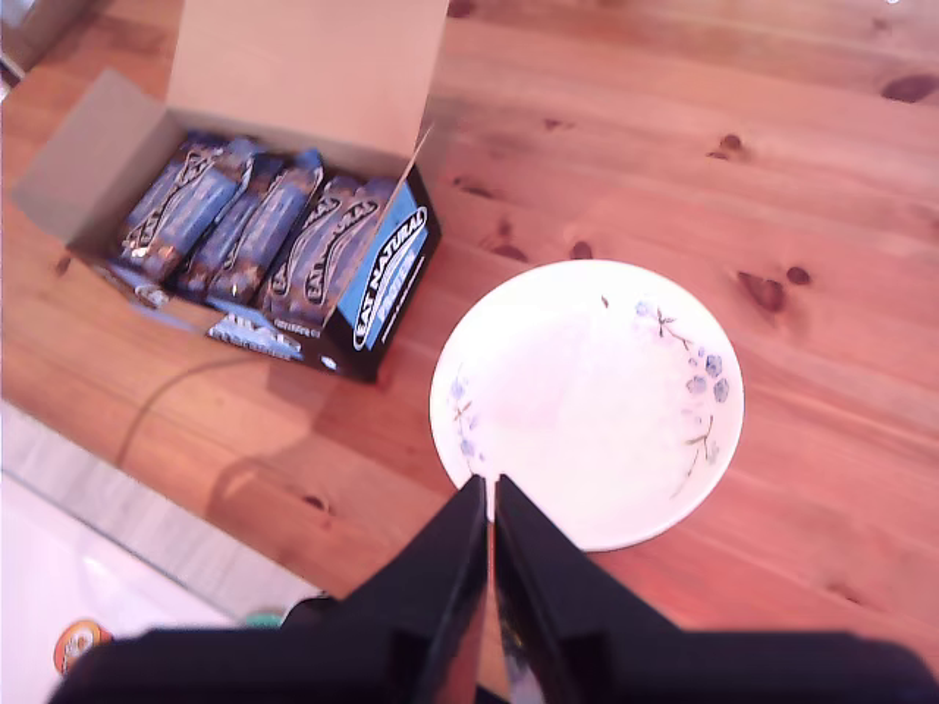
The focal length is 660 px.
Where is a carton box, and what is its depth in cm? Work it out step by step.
Location: (295, 74)
Opposite edges: (23, 178), (424, 190)
Apparent size = sqrt((424 - 23)^2 + (190 - 178)^2) = 401 px
True size ≈ 29.3 cm
Distance from the camera = focal length * true size / apparent size = 660 * 29.3 / 401 = 48.2 cm
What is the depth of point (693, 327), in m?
0.431
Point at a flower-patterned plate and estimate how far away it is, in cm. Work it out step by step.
Location: (589, 382)
Opposite edges: (455, 329), (727, 465)
Apparent size = sqrt((727 - 455)^2 + (465 - 329)^2) = 304 px
True size ≈ 19.1 cm
Distance from the camera = focal length * true size / apparent size = 660 * 19.1 / 304 = 41.5 cm
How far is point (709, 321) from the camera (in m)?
0.421
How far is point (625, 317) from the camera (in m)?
0.461
